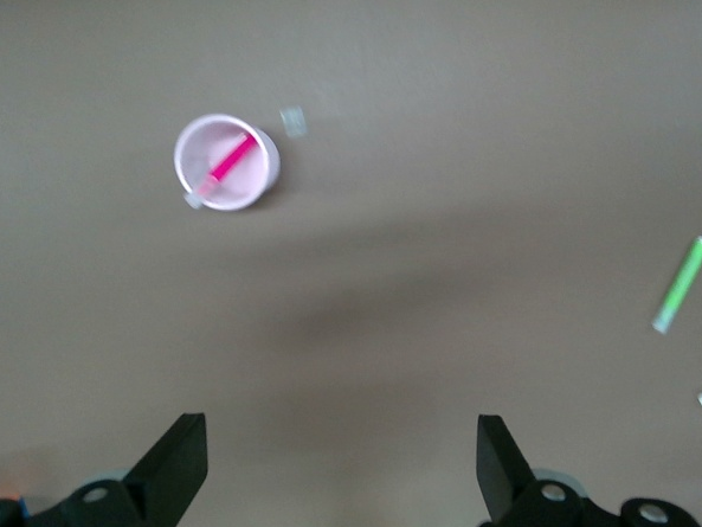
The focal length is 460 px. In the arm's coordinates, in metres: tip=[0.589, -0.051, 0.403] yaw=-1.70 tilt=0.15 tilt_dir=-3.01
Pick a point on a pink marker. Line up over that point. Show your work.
Pink marker: at (218, 174)
Spot straight below the gripper: (351, 225)
Gap right in the image ~ -0.132 m
Gap up in the image ~ 0.070 m
Image right, in the arm's axes = (cos(yaw), sin(yaw)) = (cos(-1.70), sin(-1.70)) = (-0.129, -0.992)
Image up, in the arm's axes = (-sin(yaw), cos(yaw)) = (0.992, -0.129)
Move = gap right * image right + gap up * image up = -0.132 * (-0.129, -0.992) + 0.070 * (0.992, -0.129) = (0.086, 0.122) m
New position = tip + move = (0.589, -0.051) + (0.086, 0.122) = (0.675, 0.071) m
Distance to move = sqrt(0.086**2 + 0.122**2) = 0.149 m
Lined up already (within 0.02 m)? 0.149 >= 0.02, so no
